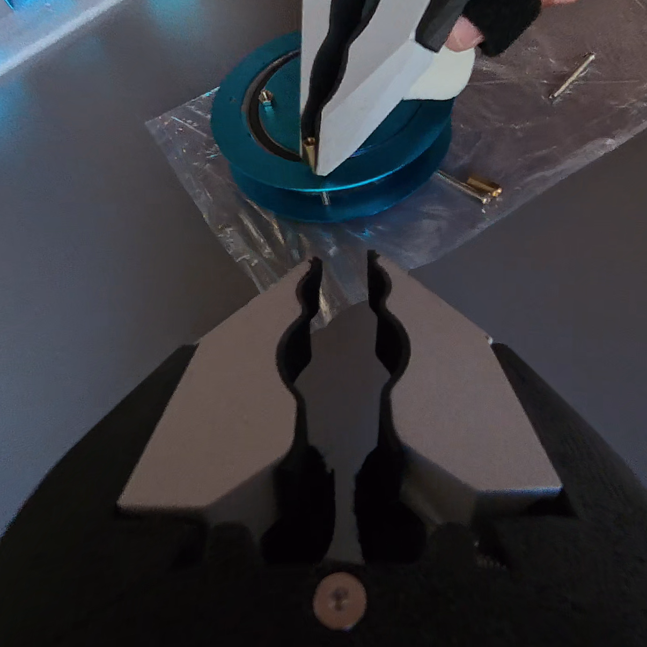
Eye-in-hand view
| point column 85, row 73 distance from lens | 29 cm |
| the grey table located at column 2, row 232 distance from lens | 24 cm |
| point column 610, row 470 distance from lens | 7 cm |
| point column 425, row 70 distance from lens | 15 cm |
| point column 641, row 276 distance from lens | 17 cm |
